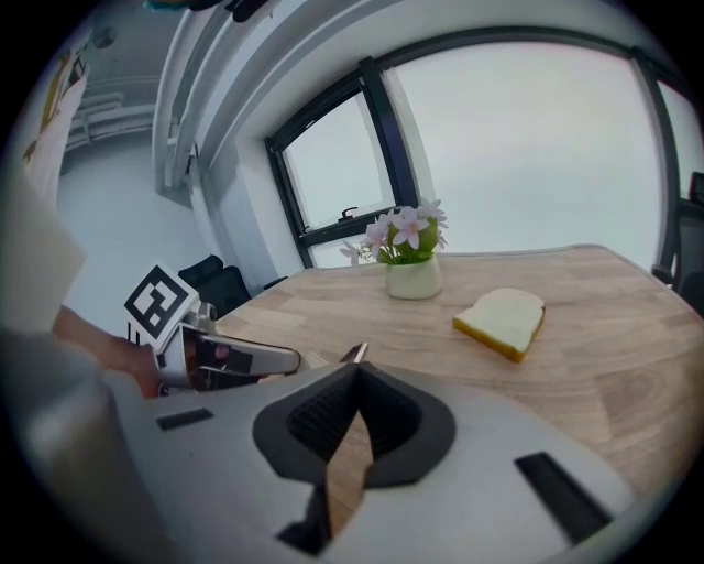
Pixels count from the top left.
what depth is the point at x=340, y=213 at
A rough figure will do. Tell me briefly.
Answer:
The point at x=340, y=213 sits about 1085 mm away.
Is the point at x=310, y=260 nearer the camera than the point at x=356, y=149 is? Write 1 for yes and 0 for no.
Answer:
0
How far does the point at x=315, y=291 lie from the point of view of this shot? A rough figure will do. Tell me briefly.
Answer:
The point at x=315, y=291 sits about 566 mm away.
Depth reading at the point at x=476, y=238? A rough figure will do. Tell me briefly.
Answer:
The point at x=476, y=238 sits about 734 mm away.
